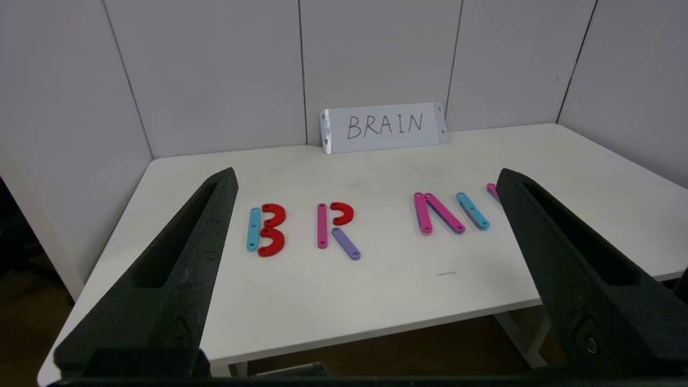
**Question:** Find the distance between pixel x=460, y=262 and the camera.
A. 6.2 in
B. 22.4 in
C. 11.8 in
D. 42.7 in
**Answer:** B. 22.4 in

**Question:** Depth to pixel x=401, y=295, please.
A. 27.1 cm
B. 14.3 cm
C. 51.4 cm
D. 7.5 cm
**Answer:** C. 51.4 cm

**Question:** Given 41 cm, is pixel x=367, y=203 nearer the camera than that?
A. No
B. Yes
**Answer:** A. No

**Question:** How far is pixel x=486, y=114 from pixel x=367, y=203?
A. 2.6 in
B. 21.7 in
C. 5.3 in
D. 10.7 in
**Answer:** B. 21.7 in

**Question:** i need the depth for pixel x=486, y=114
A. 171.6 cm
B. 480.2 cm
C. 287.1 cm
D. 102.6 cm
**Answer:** D. 102.6 cm

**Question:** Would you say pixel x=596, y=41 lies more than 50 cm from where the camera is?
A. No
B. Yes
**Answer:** B. Yes

